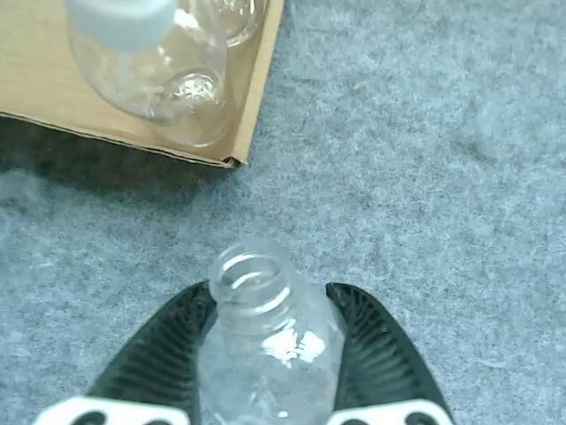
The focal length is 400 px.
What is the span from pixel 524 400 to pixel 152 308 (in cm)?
20.4

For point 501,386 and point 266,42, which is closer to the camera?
point 266,42

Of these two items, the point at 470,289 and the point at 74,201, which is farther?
the point at 470,289

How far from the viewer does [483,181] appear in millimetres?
208

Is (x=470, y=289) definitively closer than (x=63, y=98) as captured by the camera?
No

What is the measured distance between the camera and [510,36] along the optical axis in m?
0.21

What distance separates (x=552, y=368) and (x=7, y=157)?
0.30 m

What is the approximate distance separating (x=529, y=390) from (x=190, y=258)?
195mm

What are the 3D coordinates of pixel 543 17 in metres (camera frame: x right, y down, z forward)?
(0.132, -0.103, 0.209)

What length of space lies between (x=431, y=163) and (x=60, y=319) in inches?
7.75

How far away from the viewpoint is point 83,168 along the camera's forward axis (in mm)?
188

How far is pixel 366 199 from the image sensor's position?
0.20 m

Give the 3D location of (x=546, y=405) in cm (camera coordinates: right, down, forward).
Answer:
(14.0, 10.6, 21.9)

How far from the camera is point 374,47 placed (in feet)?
0.66

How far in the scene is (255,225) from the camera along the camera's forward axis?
19.7cm

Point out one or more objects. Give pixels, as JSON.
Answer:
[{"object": "bottle", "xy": [266, 355]}]

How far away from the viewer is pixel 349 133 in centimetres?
20.0

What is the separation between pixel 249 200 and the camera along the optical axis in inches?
7.73
